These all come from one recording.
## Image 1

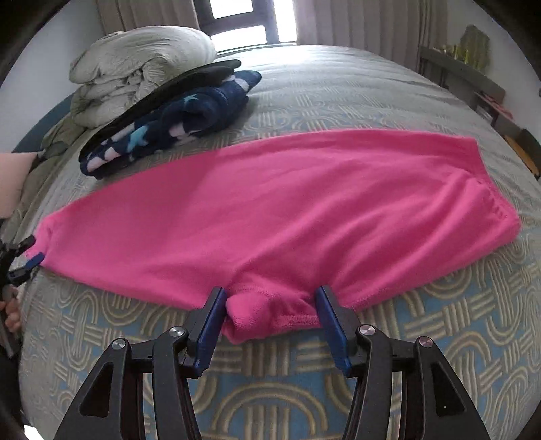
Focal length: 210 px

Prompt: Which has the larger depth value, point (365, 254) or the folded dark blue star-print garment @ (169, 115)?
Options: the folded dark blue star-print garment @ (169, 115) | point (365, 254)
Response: the folded dark blue star-print garment @ (169, 115)

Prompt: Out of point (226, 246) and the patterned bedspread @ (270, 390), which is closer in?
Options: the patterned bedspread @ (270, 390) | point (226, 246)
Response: the patterned bedspread @ (270, 390)

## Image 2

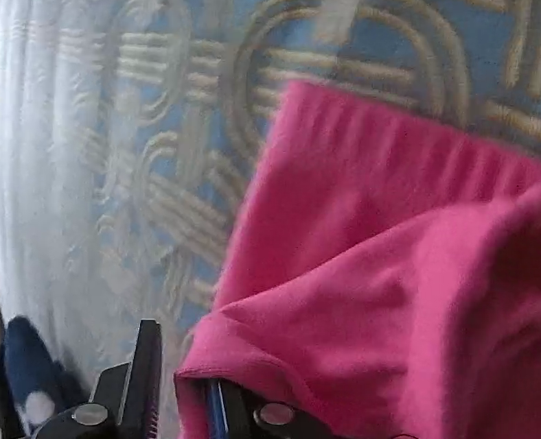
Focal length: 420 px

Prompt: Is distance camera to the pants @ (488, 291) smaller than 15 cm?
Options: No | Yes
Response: Yes

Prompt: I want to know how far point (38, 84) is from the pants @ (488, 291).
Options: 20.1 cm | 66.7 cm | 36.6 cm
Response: 36.6 cm

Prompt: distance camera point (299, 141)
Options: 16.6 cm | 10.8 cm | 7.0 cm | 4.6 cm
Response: 10.8 cm

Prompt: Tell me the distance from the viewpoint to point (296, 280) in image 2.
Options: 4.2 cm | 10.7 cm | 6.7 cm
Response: 10.7 cm

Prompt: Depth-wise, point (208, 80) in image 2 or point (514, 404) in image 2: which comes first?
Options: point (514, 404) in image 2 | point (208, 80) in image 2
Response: point (514, 404) in image 2

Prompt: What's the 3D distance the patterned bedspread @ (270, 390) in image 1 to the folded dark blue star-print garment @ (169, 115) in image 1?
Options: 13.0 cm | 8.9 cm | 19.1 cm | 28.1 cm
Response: 28.1 cm

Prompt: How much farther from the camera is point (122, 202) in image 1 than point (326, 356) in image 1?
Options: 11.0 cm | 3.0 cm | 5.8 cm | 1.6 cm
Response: 11.0 cm

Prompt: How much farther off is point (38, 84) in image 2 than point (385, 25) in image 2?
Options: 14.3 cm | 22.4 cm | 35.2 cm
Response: 22.4 cm

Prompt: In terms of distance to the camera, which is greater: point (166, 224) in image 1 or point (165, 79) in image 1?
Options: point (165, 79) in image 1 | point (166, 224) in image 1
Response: point (165, 79) in image 1

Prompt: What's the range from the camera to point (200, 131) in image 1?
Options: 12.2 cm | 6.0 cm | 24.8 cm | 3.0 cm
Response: 24.8 cm

